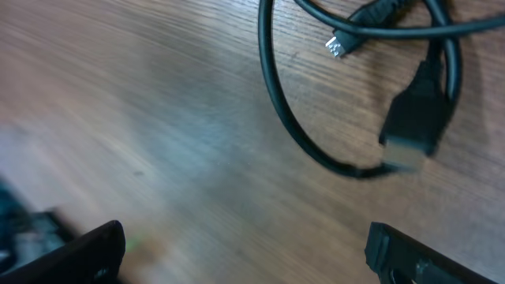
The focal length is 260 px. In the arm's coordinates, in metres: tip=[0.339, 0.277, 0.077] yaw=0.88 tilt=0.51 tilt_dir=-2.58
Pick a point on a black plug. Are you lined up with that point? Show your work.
Black plug: at (421, 110)
Spot straight below the gripper: (312, 162)
Offset right in the picture: about 0.052 m
Offset up in the picture: about 0.044 m
Picture right, in the arm's axes = (cos(yaw), sin(yaw)) = (cos(0.88), sin(0.88)) = (0.637, 0.771)
Picture up, in the arm's axes = (-sin(yaw), cos(yaw)) = (-0.771, 0.637)
Move = offset right * picture right + offset up * picture up = 0.052 * (0.637, 0.771) + 0.044 * (-0.771, 0.637) = (-0.001, 0.068) m
Goal = tip + move = (0.339, 0.277) + (-0.001, 0.068) = (0.338, 0.345) m
Distance to move = sqrt((-0.001)^2 + 0.068^2) = 0.068 m
Lined up (within 0.02 m)? 0.068 >= 0.02, so no
